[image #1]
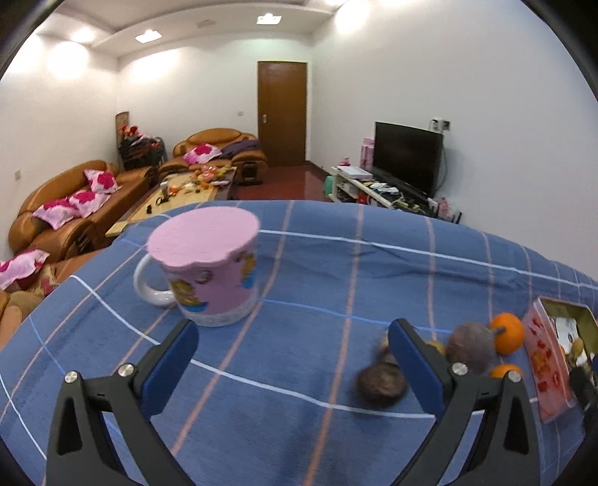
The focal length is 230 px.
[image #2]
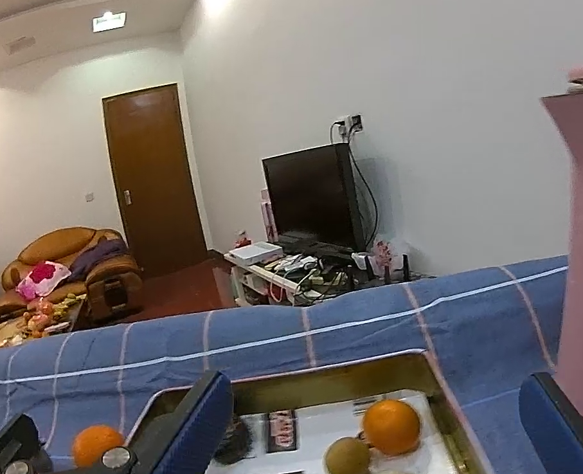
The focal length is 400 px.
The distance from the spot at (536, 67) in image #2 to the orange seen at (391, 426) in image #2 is 104 centimeters.
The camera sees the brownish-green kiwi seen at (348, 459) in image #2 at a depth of 19 centimeters.
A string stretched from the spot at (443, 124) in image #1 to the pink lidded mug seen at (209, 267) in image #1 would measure 171 centimeters.
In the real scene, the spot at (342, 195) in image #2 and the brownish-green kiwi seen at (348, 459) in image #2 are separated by 143 centimeters, point to point.
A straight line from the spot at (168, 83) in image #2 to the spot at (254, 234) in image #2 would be 238 centimeters long.
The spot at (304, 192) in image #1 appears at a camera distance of 291 centimeters.
